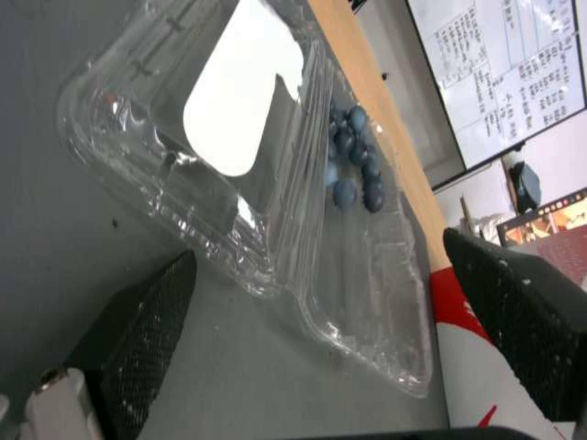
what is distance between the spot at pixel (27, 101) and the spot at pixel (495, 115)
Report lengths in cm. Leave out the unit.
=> 298.6
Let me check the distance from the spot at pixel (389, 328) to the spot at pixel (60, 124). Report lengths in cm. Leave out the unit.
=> 26.7
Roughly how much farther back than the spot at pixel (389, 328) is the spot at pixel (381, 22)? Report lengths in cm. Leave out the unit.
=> 217.3
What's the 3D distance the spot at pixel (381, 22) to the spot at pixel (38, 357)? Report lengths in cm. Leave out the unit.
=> 280.8
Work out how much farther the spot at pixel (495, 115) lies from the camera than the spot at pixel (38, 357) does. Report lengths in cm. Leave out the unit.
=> 234.7
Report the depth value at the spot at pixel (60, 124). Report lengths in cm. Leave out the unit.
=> 10.1
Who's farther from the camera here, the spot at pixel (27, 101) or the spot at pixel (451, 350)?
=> spot at pixel (451, 350)
